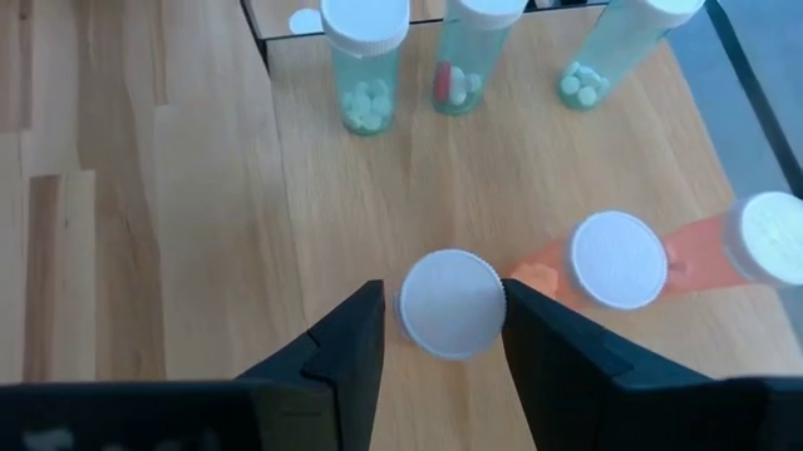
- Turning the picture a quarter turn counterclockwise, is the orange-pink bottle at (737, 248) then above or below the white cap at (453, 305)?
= above
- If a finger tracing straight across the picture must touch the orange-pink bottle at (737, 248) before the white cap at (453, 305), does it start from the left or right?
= right
